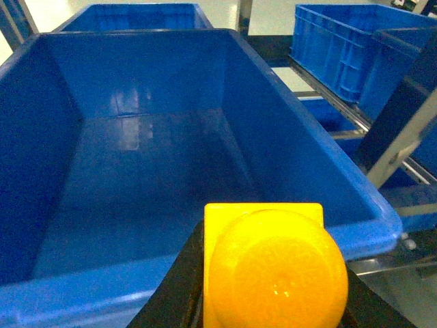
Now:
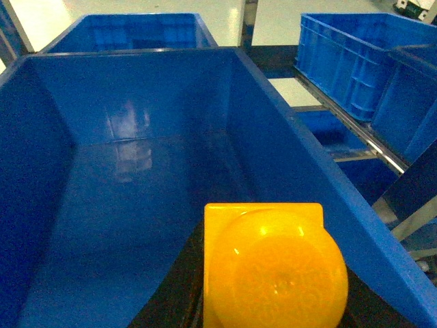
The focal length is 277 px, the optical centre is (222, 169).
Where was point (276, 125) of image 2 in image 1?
[263, 90]
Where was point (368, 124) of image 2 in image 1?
[355, 104]
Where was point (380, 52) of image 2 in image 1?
[365, 36]
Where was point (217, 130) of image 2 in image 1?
[213, 108]
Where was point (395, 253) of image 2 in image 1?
[349, 171]
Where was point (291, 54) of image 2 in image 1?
[287, 44]
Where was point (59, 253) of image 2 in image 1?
[69, 205]
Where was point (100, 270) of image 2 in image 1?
[106, 219]
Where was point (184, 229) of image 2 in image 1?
[182, 188]
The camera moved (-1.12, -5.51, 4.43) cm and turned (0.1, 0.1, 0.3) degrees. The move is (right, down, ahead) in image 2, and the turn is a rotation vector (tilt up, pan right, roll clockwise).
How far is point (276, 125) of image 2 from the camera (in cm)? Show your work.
Same point in image 1: (263, 90)
Lens distortion: small
With the camera's turn undone = (263, 90) rotated by (-0.1, -0.1, -0.3) degrees = (262, 90)
Disparity in y = 90 - 125 = -35 px
Pixels from centre = 90 - 169 = -79 px
Depth = (focal length * move down - pixels from centre * move ahead) / disparity = (277 * (-5.51) - (-79) * 4.43) / (-35) = (-1526.27 - (-349.97)) / (-35) = -1176.3 / (-35) = 33.6 cm
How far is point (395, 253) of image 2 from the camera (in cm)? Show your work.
Same point in image 1: (349, 171)
Lens distortion: small
With the camera's turn undone = (349, 171) rotated by (-0.1, -0.1, -0.3) degrees = (348, 171)
Disparity in y = 171 - 253 = -82 px
Pixels from centre = 171 - 169 = 2 px
Depth = (focal length * move down - pixels from centre * move ahead) / disparity = (277 * (-5.51) - 2 * 4.43) / (-82) = (-1526.27 - 8.86) / (-82) = -1535.13 / (-82) = 18.7 cm
